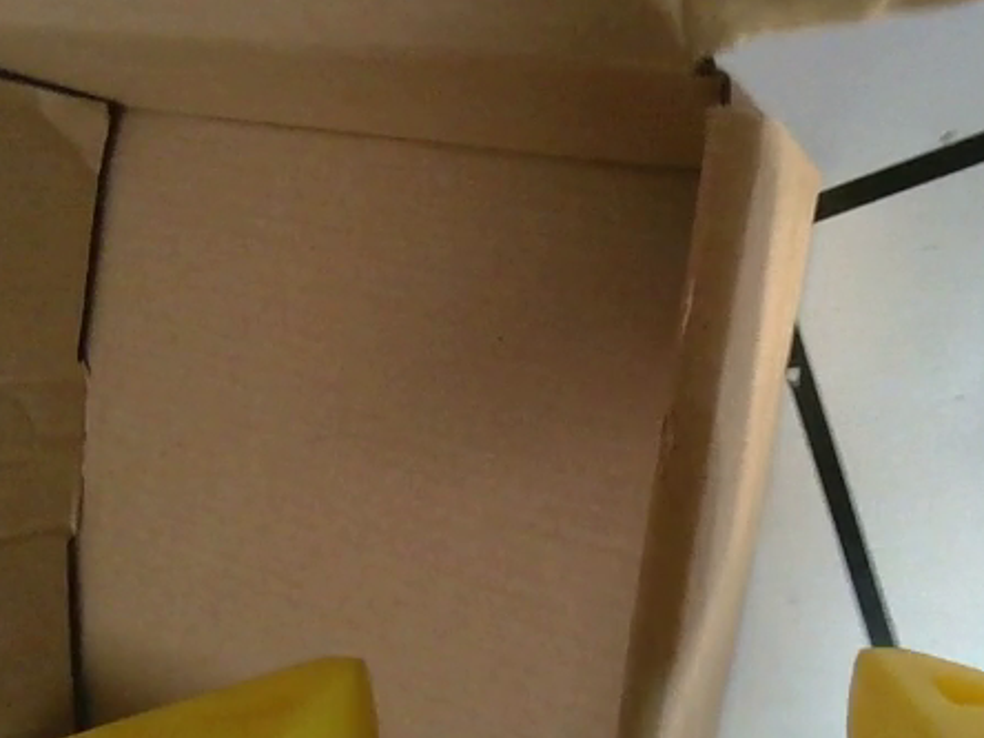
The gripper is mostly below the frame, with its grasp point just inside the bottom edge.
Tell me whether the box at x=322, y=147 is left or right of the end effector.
left
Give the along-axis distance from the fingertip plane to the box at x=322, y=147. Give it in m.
0.094 m
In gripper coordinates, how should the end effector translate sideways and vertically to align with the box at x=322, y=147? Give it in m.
left by 0.052 m, up by 0.039 m
